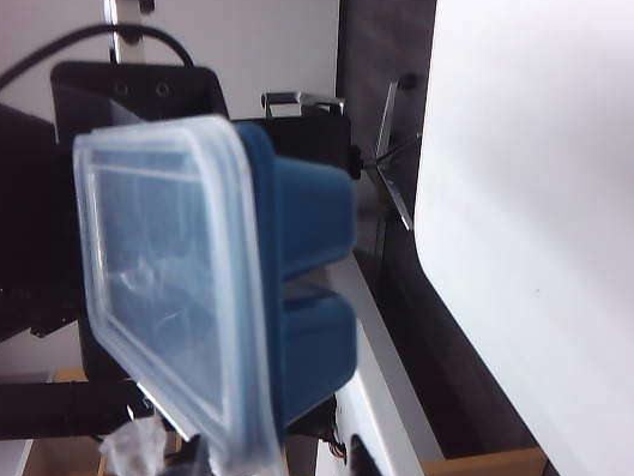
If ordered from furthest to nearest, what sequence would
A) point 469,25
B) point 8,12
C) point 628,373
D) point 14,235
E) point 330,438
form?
point 8,12, point 330,438, point 469,25, point 628,373, point 14,235

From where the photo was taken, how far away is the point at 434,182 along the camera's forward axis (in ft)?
1.534

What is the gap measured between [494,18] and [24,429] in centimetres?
49.7

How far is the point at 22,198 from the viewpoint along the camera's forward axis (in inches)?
7.83

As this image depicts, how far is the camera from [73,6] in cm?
281.8

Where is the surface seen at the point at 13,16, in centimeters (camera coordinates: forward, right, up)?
(278.9, -154.1, 112.8)

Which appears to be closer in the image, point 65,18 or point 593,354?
point 593,354

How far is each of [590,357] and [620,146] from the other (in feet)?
0.363

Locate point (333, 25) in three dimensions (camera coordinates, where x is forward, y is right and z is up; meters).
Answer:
(3.117, 0.096, 1.218)

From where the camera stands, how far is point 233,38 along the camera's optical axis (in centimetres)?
304.0

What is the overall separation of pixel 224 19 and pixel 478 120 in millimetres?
2896

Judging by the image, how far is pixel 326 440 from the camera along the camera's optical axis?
0.553 m

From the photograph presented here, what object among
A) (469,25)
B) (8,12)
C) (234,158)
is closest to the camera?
(234,158)

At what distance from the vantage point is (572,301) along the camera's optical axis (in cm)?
29.7

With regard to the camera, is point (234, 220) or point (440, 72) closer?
point (234, 220)

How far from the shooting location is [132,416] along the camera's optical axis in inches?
19.43

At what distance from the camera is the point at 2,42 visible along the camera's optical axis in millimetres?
2836

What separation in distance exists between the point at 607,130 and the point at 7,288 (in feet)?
0.888

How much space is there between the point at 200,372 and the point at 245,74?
320.7cm

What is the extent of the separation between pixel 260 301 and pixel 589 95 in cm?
23.7

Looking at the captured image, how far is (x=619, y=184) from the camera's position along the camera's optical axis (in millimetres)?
256

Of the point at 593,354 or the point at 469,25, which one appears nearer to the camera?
the point at 593,354

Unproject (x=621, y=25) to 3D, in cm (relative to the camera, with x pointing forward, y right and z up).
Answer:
(24.6, 13.9, 9.7)
